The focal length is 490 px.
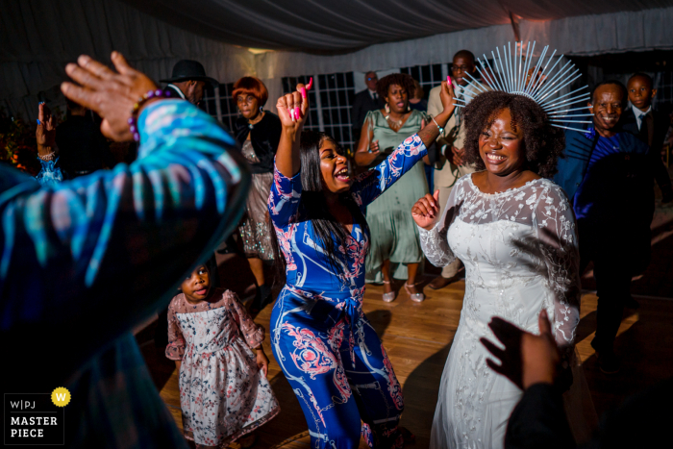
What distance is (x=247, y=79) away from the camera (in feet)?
13.7

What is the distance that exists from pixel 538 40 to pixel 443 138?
4.79 metres

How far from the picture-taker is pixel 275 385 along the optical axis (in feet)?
10.6

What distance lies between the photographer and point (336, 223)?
7.17ft

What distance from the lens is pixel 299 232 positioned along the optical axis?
6.94 feet

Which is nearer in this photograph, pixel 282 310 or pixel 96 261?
pixel 96 261

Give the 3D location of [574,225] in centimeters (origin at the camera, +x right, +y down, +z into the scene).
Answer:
(89, 0, 182)

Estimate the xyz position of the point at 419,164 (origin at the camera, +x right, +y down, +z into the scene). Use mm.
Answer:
(763, -547, 4453)

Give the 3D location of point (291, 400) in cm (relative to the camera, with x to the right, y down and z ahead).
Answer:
(-28, 110, 304)

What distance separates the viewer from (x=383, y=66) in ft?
32.3

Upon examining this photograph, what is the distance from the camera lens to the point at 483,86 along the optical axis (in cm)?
235

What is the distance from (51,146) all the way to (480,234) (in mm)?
2517

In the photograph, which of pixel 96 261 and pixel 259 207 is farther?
pixel 259 207

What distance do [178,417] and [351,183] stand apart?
72.8 inches

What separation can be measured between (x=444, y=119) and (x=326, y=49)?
8351mm

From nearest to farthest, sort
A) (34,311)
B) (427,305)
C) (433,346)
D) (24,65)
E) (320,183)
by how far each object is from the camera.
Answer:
(34,311) < (320,183) < (433,346) < (427,305) < (24,65)

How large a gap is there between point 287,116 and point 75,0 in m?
6.47

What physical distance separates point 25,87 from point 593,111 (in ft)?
21.3

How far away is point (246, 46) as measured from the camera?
402 inches

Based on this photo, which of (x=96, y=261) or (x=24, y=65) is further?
(x=24, y=65)

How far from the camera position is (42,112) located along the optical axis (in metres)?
2.52

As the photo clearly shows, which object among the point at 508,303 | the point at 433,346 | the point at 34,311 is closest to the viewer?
the point at 34,311

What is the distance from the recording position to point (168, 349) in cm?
253
